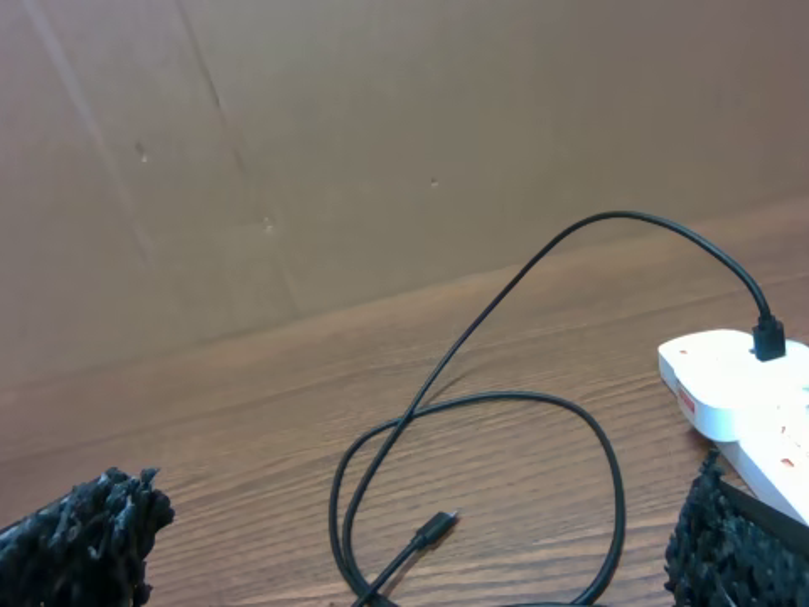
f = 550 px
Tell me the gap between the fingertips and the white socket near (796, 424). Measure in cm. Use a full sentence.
The straight-line distance between the gripper tips and the white socket near (796, 424) is 27.7 cm.

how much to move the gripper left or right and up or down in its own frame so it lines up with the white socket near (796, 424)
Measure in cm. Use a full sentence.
The in-plane displacement from the gripper axis to the white socket near (796, 424) amounts to 19.7 cm right and 10.7 cm down.

